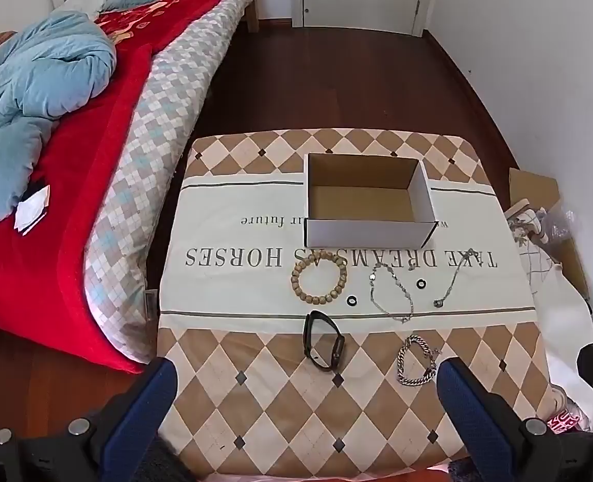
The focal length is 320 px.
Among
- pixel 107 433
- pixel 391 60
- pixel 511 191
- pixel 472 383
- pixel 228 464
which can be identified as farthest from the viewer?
pixel 391 60

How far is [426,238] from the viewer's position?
0.428 m

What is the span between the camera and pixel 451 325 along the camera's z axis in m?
0.391

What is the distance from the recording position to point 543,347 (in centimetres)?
36.2

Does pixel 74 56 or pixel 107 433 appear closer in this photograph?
pixel 107 433

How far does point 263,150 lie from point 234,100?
3.300 ft

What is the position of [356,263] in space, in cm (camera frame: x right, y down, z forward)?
(8.5, 3.1, 44.4)

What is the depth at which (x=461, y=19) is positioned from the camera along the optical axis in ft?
4.306

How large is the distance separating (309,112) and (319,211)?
0.995 meters

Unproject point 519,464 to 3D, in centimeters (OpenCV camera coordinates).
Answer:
(5.6, 5.4, 4.9)

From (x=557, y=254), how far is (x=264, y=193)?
3.128 ft

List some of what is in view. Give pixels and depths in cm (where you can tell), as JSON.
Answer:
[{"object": "wooden bead bracelet", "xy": [320, 277]}, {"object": "thin silver chain", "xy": [392, 291]}, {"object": "bed", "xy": [51, 151], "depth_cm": 54.9}, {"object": "open empty cardboard box", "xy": [368, 201], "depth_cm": 49.8}, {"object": "black watch band", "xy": [324, 341]}, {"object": "cloth-covered table", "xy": [283, 412], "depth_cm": 34.0}]

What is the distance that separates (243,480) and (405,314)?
0.309 meters

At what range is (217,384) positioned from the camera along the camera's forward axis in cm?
35.8

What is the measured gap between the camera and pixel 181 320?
0.403 m

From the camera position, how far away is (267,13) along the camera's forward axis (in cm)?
181.6

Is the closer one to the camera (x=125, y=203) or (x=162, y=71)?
(x=125, y=203)

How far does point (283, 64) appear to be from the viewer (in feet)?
5.195
